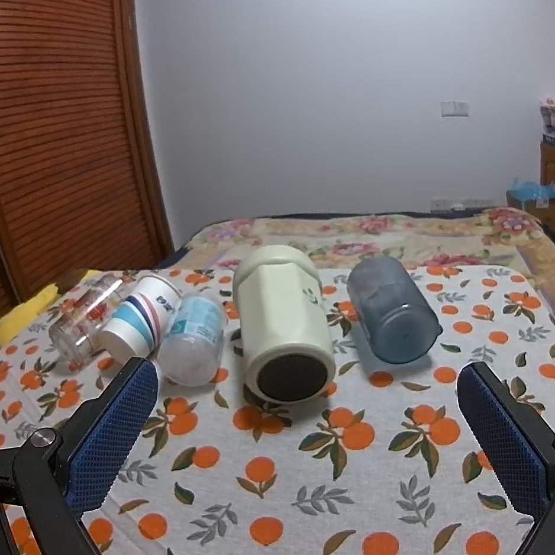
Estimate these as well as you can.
### Suppose the frame were flipped horizontally; would the blue-grey tumbler then be rightward of the cream mug?
No

### In the camera image, which one lacks the other on its left side: the blue-grey tumbler or the cream mug?
The cream mug

